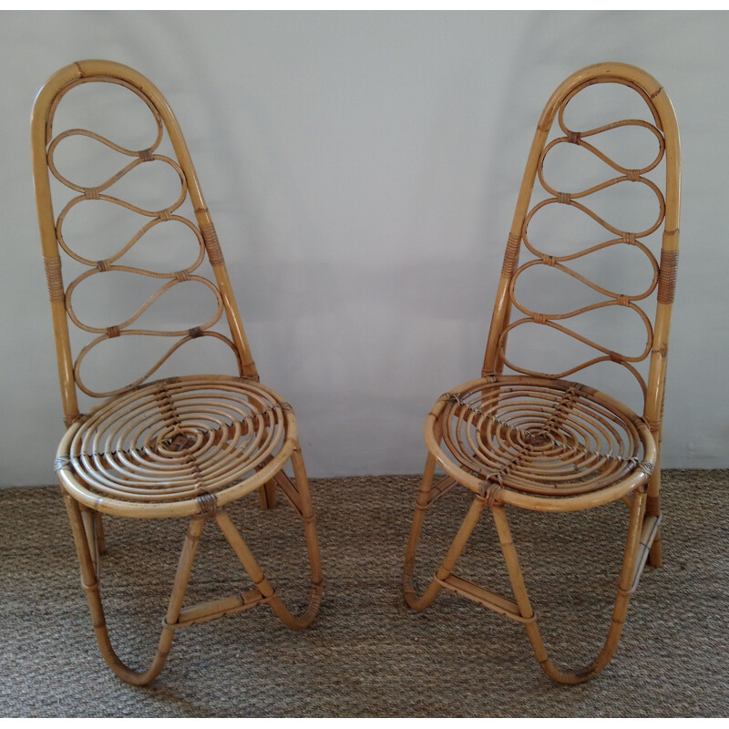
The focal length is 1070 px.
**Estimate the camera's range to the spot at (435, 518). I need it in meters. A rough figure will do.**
About 2.20 m from the camera.

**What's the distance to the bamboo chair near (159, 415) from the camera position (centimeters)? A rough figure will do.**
Depth: 190 cm.

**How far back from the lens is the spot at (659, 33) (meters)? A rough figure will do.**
Approximately 1.89 m.

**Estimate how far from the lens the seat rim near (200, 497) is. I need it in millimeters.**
Approximately 1666 mm.

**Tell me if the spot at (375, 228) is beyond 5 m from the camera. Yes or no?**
No.

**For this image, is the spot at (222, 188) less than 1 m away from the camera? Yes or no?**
No.

